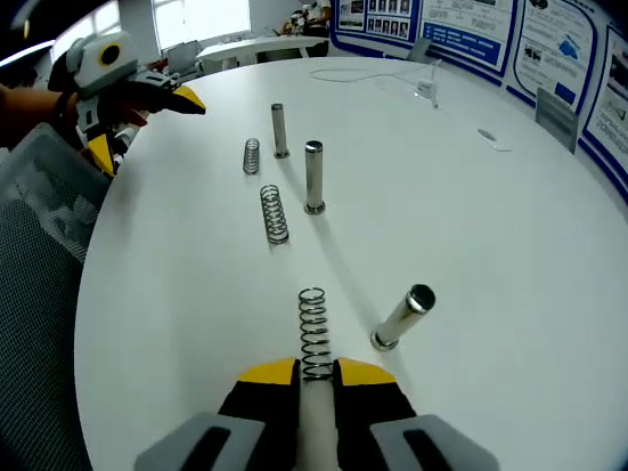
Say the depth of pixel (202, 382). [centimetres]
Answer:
10.8 cm or so.
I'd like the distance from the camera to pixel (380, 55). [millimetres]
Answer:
About 2645 mm.
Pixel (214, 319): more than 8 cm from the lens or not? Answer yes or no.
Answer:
yes
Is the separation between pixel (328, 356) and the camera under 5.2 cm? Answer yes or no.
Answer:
no
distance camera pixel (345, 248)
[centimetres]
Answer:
I'd say 16.7 cm.
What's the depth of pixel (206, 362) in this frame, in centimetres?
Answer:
The depth is 11.6 cm.
